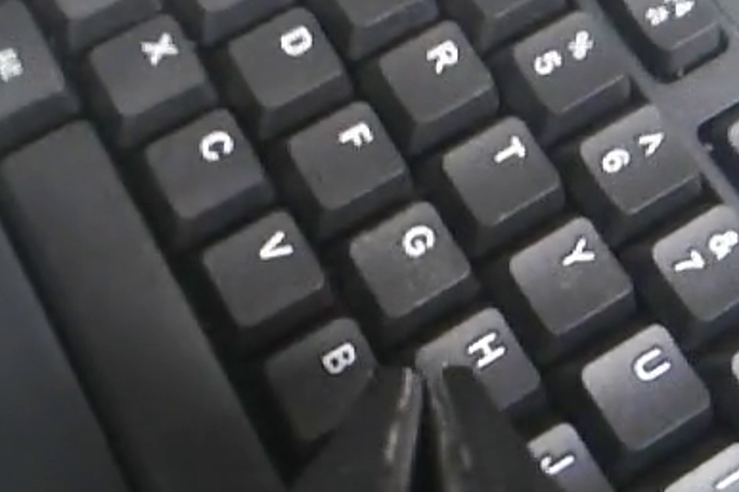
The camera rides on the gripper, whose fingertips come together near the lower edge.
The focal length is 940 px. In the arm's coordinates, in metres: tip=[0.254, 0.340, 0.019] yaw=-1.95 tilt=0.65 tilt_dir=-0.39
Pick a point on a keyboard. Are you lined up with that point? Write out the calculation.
Keyboard: pixel (282, 96)
Going straight down, the gripper lands at: (419, 488)
Offset right in the picture ≈ -0.022 m
Offset up in the picture ≈ 0.057 m
Picture right, in the arm's axes = (cos(yaw), sin(yaw)) = (cos(-1.95), sin(-1.95)) = (-0.370, -0.929)
Picture up, in the arm's axes = (-sin(yaw), cos(yaw)) = (0.929, -0.370)
Move = offset right * picture right + offset up * picture up = -0.022 * (-0.370, -0.929) + 0.057 * (0.929, -0.370) = (0.061, -0.001) m
Goal = tip + move = (0.254, 0.340) + (0.061, -0.001) = (0.315, 0.339) m
Length of the move = sqrt(0.061^2 + (-0.001)^2) = 0.061 m
Lined up (within 0.02 m)? 0.061 >= 0.02, so no
